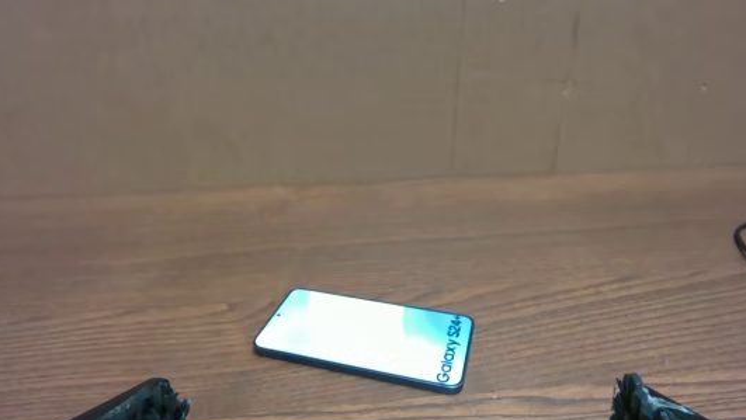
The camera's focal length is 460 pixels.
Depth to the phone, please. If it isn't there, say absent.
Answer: 34.3 centimeters
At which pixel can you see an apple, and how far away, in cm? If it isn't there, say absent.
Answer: absent
